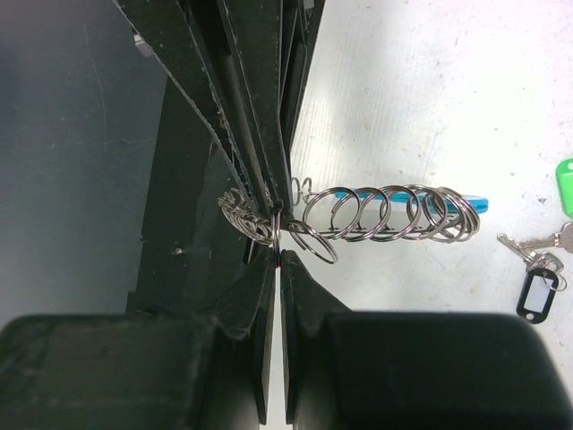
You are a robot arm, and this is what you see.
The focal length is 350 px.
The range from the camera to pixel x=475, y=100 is 29.6 cm.
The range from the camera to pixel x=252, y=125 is 12.1 cm.
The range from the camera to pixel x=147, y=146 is 40.4 cm.
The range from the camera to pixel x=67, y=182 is 44.7 cm.
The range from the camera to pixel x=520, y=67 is 28.4 cm.
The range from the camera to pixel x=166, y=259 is 40.6 cm.
